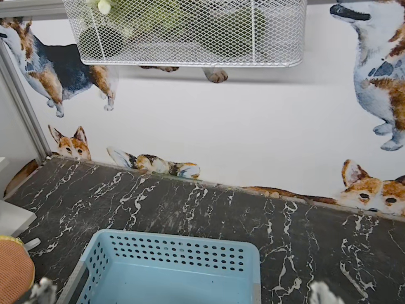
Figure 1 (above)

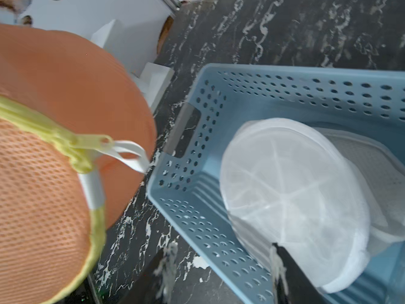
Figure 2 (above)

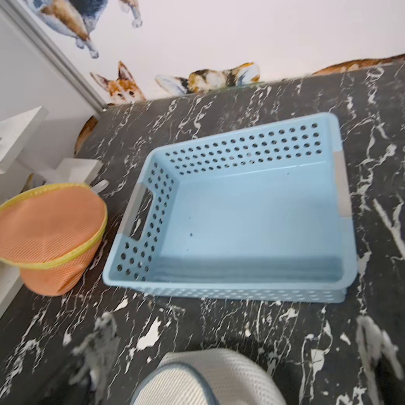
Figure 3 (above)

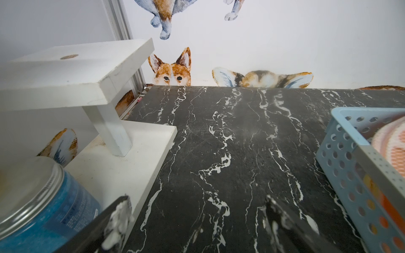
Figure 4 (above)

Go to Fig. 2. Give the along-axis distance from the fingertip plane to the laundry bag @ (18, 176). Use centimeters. Roughly 2.3 cm.
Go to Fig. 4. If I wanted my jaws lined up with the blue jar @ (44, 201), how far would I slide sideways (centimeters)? Left 11.6 cm.
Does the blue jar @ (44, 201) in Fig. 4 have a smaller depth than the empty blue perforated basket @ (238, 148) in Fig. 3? Yes.
